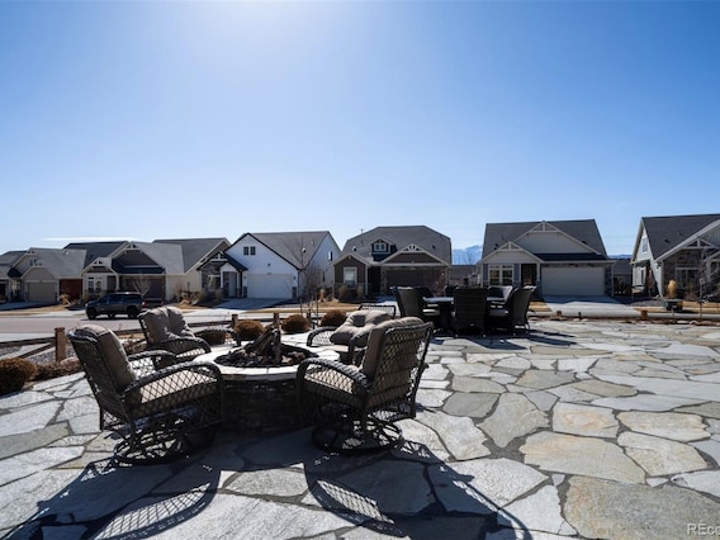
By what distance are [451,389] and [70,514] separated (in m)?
4.37

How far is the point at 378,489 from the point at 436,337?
749 centimetres

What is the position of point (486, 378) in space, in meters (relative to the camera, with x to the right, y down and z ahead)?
(1.87, 1.61, 6.61)

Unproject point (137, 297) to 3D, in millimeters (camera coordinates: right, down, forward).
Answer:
(-12870, 1583, 25955)

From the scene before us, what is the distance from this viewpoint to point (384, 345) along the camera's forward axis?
3.70m

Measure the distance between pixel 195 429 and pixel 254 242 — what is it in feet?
117

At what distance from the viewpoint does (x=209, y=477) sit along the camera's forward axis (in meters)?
3.65

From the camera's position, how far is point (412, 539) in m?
2.76

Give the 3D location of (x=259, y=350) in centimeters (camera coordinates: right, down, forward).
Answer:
(-118, 95, 526)

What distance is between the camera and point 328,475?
365 cm

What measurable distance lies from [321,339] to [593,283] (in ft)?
98.7

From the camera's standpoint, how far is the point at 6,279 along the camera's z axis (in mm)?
41910

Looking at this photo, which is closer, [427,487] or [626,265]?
[427,487]

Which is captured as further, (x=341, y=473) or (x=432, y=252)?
(x=432, y=252)

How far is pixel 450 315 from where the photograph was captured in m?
11.4

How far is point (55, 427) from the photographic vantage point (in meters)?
4.83

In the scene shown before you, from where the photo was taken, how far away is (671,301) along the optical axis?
1918 centimetres

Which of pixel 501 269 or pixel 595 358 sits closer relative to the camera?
pixel 595 358

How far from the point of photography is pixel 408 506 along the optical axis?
10.4 ft

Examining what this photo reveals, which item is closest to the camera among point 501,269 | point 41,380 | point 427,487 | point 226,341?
point 427,487

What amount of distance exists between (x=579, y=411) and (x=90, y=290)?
41.8 m

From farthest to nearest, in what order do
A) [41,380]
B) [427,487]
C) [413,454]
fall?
[41,380] > [413,454] > [427,487]

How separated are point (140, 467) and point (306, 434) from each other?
5.00 feet
